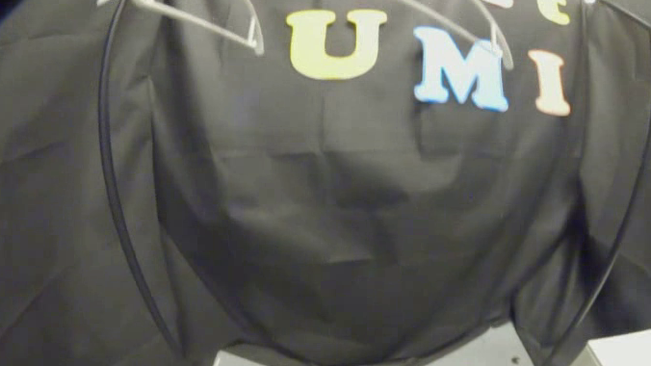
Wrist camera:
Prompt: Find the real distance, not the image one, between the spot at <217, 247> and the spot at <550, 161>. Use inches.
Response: Around 50.3 inches.

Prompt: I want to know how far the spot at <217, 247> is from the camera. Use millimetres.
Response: Around 928 millimetres.

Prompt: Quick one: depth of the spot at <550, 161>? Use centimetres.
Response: Around 98.0 centimetres.

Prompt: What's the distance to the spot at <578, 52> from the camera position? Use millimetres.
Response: Around 904 millimetres.

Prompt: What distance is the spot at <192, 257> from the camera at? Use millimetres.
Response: Around 952 millimetres.

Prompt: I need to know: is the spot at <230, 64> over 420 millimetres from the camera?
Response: Yes.

